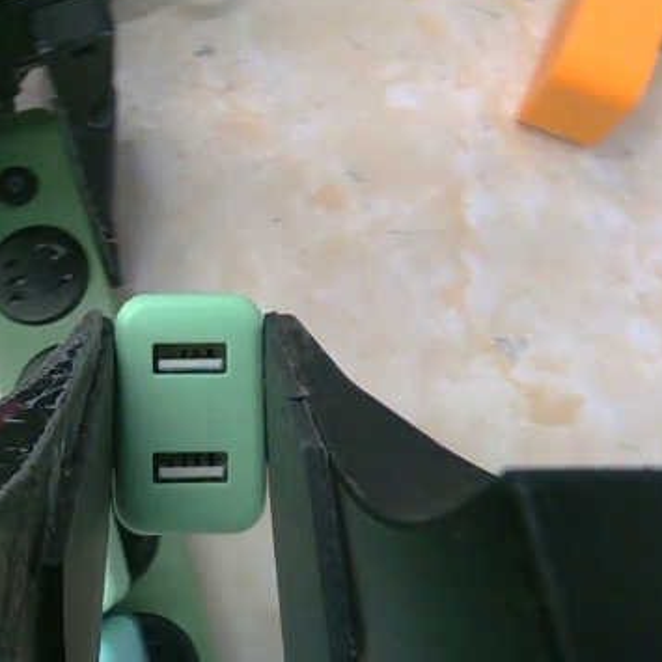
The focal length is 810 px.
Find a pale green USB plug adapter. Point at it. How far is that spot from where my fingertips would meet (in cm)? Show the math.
Where the fingertips would meet: pixel (200, 331), depth ~ 14.9 cm
Pale green USB plug adapter: pixel (191, 373), depth ~ 13.4 cm
Forward = object depth - fingertip depth = 13.4 - 14.9 = -1.5 cm
Right of the fingertips ~ -0.1 cm
Down from the fingertips ~ 0.5 cm
Total distance = sqrt(forward**2 + right**2 + down**2) = sqrt((-1.5)**2 + (-0.1)**2 + 0.5**2) = 1.6 cm
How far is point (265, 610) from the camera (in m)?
0.276
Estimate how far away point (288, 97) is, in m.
0.338
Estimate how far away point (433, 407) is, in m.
0.295
